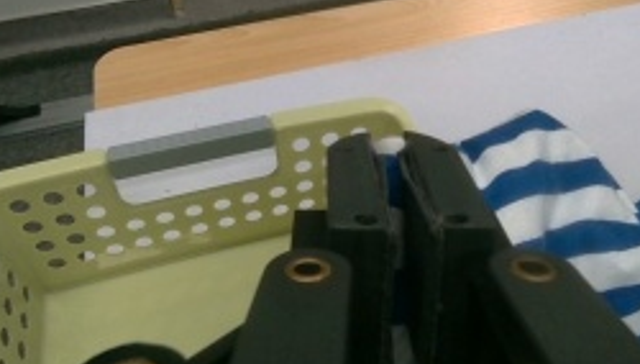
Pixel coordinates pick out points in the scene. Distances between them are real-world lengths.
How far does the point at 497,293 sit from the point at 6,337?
0.844 feet

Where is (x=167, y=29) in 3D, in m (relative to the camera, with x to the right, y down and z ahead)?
(-0.395, -0.397, 1.429)

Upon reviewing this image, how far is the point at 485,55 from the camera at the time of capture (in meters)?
0.426

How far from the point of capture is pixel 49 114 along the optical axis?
1.260m

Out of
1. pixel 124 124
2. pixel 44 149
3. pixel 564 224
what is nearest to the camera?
pixel 564 224

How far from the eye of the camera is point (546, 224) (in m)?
0.143

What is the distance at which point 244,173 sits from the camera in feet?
1.176

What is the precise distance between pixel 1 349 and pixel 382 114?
20.4cm

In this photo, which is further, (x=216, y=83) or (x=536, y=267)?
(x=216, y=83)

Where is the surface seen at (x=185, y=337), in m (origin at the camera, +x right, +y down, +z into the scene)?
(-0.069, 0.079, 0.292)

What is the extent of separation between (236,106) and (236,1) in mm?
1201

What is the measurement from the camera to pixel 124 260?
307 millimetres

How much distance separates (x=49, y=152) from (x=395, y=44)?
3.204 ft

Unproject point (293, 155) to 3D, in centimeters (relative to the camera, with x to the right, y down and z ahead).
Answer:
(-1.4, -1.4, 28.6)

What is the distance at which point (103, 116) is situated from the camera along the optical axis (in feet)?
1.282

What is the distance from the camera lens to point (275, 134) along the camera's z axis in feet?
0.896

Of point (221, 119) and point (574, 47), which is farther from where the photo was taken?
point (574, 47)

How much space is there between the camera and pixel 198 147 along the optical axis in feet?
0.877

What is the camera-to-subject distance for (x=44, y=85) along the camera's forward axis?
1.315 metres

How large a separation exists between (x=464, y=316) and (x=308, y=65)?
1.273ft

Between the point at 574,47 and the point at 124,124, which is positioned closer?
the point at 124,124

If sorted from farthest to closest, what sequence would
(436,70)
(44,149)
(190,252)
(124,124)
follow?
(44,149) > (436,70) > (124,124) > (190,252)

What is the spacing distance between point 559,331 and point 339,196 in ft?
0.130
